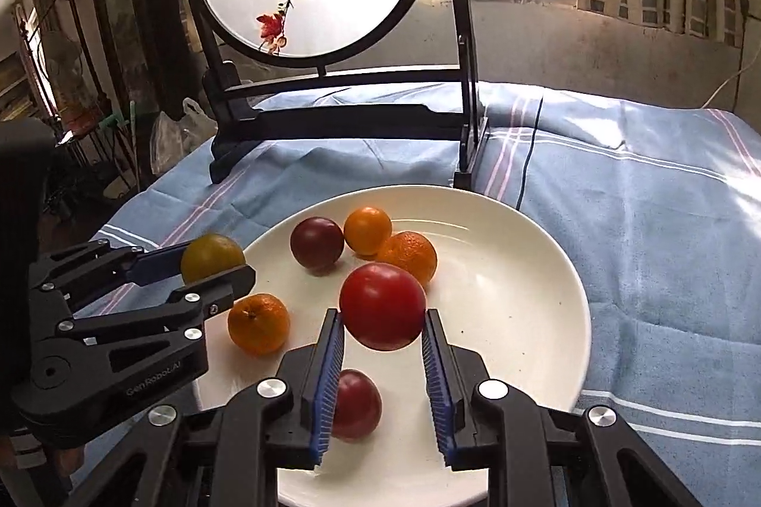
- Would the red tomato at column 382, row 301 make it through a 0.01 meters-wide passage? Answer yes or no.
- no
- Where along the depth axis is the big mandarin at column 409, row 250, counting from the camera, in m?
- about 0.243 meters
- Which is closer to the camera if you compare the red tomato at column 382, row 301 and the blue striped cloth at column 666, row 288?
- the red tomato
